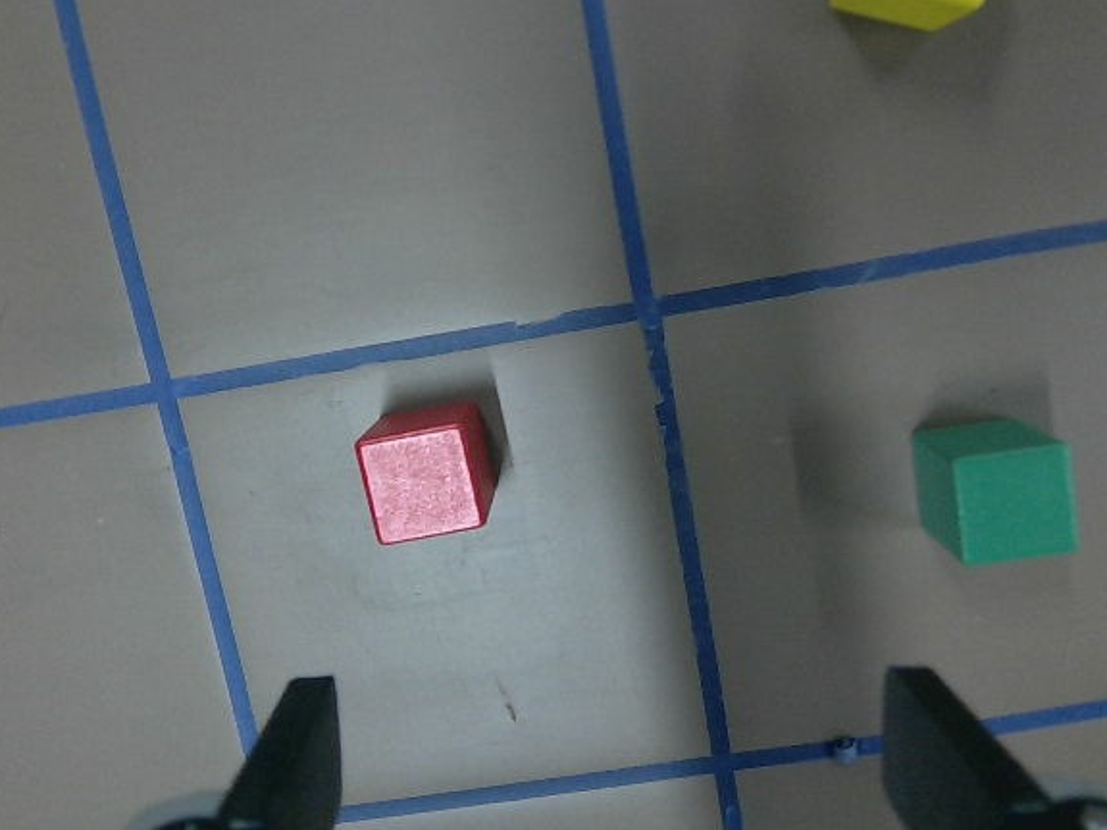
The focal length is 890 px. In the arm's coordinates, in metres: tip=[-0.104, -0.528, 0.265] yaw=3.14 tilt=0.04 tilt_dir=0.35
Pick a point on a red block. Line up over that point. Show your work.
Red block: at (424, 459)
Where the gripper would land: (586, 417)
Error right in the image ≈ -0.073 m
Error up in the image ≈ -0.010 m
Image right, in the arm's axes = (cos(yaw), sin(yaw)) = (cos(3.14), sin(3.14)) = (-1.000, 0.002)
Image up, in the arm's axes = (-sin(yaw), cos(yaw)) = (-0.002, -1.000)
Move = error right × image right + error up × image up = -0.073 × (-1.000, 0.002) + (-0.010) × (-0.002, -1.000) = (0.073, 0.010) m
New position = tip + move = (-0.104, -0.528) + (0.073, 0.010) = (-0.031, -0.518) m
Distance to move = √(0.073² + 0.010²) = 0.074 m
Lined up to begin with (within 0.02 m)? 0.074 ≥ 0.02, so no
